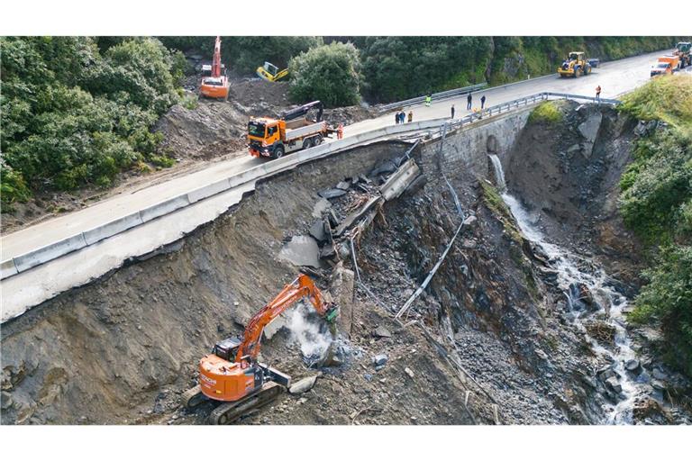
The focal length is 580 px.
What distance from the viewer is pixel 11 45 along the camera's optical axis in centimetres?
2330

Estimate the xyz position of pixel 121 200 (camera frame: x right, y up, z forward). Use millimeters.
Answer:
(-8980, 1206, 23062)

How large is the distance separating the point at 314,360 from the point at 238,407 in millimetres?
3418

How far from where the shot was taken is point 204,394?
16469 millimetres

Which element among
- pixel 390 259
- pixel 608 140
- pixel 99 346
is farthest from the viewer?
pixel 608 140

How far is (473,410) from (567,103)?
23000 mm

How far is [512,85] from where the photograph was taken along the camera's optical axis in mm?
42938

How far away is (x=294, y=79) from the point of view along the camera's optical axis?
36.9 meters

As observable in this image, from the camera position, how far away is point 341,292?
2088 centimetres

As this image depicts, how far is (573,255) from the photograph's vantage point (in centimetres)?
3064

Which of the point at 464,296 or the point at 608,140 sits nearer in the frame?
the point at 464,296

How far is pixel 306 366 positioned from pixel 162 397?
4503 mm

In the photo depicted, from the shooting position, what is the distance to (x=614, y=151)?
33.2 metres

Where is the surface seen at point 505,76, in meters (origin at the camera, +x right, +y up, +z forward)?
(11.98, 11.64, 43.50)

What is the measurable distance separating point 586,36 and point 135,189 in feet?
139

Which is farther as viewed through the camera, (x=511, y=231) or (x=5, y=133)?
(x=511, y=231)

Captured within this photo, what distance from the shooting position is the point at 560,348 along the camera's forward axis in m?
24.1

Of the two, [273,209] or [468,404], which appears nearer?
[468,404]

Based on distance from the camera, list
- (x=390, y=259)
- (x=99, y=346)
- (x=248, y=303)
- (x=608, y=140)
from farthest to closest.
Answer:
(x=608, y=140), (x=390, y=259), (x=248, y=303), (x=99, y=346)

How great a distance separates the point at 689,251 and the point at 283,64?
29.5 m

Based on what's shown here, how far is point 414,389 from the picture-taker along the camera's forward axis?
62.2ft

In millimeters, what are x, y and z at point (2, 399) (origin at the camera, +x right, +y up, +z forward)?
(-8629, -4241, 14492)

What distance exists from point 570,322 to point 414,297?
8.75 meters
